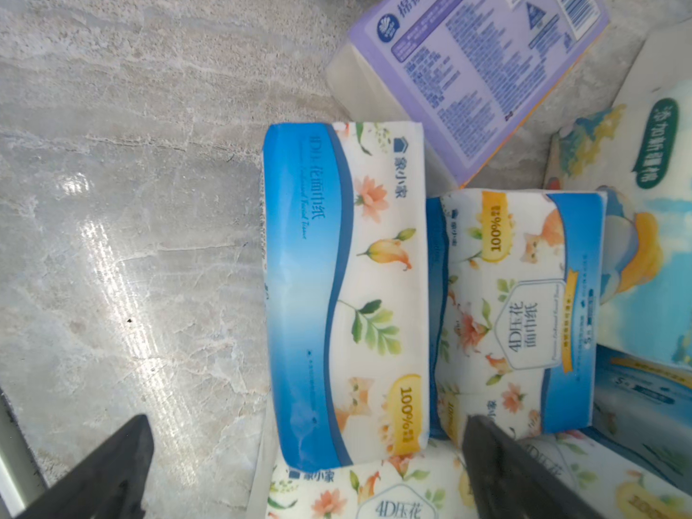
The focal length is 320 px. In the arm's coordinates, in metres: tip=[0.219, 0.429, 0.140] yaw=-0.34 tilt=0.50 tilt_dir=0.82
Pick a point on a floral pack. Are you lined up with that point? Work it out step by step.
Floral pack: pixel (347, 293)
Going straight down, the gripper lands at: (299, 384)
Error right in the image ≈ 0.020 m
Error up in the image ≈ 0.035 m
Image right, in the arm's axes = (cos(yaw), sin(yaw)) = (cos(-0.34), sin(-0.34)) = (0.943, -0.333)
Image up, in the arm's axes = (-sin(yaw), cos(yaw)) = (0.333, 0.943)
Move = error right * image right + error up * image up = 0.020 * (0.943, -0.333) + 0.035 * (0.333, 0.943) = (0.031, 0.026) m
Target = tip + move = (0.219, 0.429) + (0.031, 0.026) = (0.250, 0.455) m
Distance to move = sqrt(0.031^2 + 0.026^2) = 0.040 m
Lined up (within 0.02 m)? 0.040 >= 0.02, so no
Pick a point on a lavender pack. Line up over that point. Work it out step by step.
Lavender pack: pixel (481, 62)
Going straight down, the gripper lands at: (299, 384)
Error right in the image ≈ 0.105 m
Error up in the image ≈ 0.148 m
Image right, in the arm's axes = (cos(yaw), sin(yaw)) = (cos(-0.34), sin(-0.34)) = (0.943, -0.333)
Image up, in the arm's axes = (-sin(yaw), cos(yaw)) = (0.333, 0.943)
Move = error right * image right + error up * image up = 0.105 * (0.943, -0.333) + 0.148 * (0.333, 0.943) = (0.148, 0.105) m
Target = tip + move = (0.219, 0.429) + (0.148, 0.105) = (0.367, 0.534) m
Distance to move = sqrt(0.148^2 + 0.105^2) = 0.181 m
Lined up before the move (within 0.02 m)? 0.181 >= 0.02, so no
